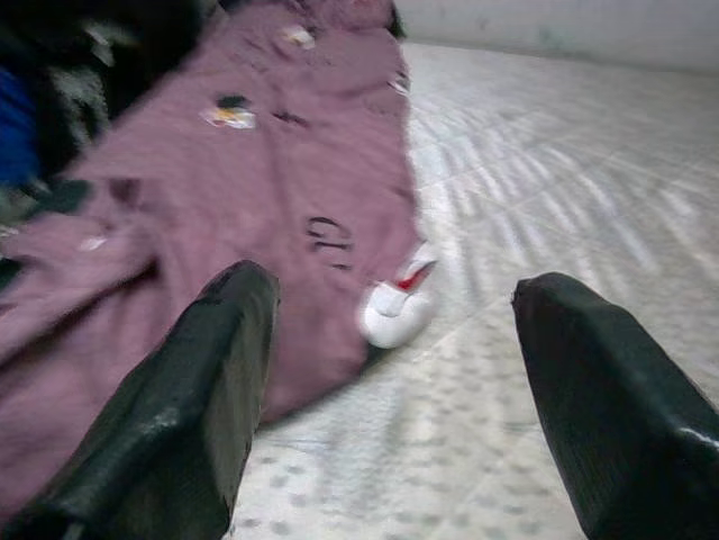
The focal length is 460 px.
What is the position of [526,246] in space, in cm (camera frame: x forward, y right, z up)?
(51.8, 18.7, 2.1)

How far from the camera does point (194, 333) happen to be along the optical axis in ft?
0.22

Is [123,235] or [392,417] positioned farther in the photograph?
[392,417]

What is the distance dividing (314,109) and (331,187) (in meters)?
0.23

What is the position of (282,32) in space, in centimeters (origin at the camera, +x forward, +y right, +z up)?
(104.8, -17.8, 53.3)

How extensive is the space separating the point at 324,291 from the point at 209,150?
0.35 metres

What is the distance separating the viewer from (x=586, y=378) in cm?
7.1

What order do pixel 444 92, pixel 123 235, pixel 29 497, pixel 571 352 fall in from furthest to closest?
pixel 444 92
pixel 123 235
pixel 29 497
pixel 571 352

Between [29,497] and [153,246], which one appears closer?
[29,497]

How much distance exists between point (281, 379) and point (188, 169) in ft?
1.16

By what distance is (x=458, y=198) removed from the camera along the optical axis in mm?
594

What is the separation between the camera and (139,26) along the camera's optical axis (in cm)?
102.4

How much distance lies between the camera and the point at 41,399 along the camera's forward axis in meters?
0.22

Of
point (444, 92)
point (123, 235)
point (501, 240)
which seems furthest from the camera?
point (444, 92)

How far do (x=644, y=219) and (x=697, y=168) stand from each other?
0.868 ft

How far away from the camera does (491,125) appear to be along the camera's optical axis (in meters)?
0.82

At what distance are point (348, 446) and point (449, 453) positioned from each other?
2.67 inches

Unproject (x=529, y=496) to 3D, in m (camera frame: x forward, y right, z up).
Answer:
(0.289, 0.107, -0.145)

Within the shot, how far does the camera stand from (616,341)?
68mm

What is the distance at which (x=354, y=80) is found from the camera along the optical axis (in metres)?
0.85

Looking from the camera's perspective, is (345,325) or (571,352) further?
(345,325)

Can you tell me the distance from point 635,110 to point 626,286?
2.303ft

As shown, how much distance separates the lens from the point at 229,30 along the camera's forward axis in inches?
41.18
